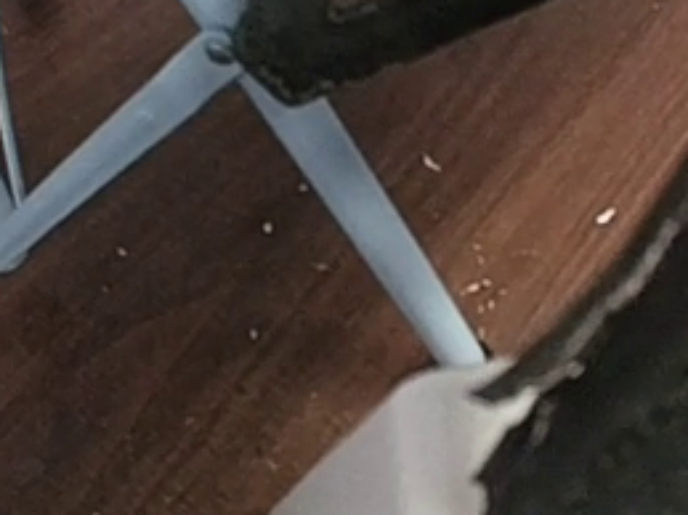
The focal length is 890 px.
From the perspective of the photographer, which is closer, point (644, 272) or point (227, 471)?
point (644, 272)

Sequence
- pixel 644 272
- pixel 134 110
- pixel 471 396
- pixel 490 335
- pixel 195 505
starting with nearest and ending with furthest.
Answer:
pixel 644 272
pixel 471 396
pixel 134 110
pixel 195 505
pixel 490 335

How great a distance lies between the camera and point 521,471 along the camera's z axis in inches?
2.08

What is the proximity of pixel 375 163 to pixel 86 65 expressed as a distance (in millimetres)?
132

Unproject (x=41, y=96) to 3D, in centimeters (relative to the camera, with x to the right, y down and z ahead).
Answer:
(-12.5, -6.7, 35.3)

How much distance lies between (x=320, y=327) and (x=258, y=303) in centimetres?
2.3

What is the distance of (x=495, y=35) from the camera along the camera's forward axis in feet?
1.24

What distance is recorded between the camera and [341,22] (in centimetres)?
13.3

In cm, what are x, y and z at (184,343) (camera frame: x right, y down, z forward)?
(-5.3, 2.8, 29.3)

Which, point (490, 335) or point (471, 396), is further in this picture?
point (490, 335)

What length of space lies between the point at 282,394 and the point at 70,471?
7.2 centimetres

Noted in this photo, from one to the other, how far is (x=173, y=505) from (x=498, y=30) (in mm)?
242

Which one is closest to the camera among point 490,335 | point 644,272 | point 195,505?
point 644,272

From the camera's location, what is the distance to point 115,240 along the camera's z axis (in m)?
0.32

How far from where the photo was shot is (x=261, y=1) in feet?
0.42

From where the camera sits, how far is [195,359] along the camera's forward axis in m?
0.29

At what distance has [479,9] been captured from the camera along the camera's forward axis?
0.459ft

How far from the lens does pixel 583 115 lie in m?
0.35

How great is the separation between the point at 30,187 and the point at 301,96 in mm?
222

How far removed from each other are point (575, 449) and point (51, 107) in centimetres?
33.6

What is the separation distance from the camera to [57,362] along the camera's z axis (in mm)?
288

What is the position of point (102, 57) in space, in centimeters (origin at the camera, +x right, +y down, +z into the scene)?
(-10.2, -8.6, 36.6)

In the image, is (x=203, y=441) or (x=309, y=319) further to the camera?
(x=309, y=319)
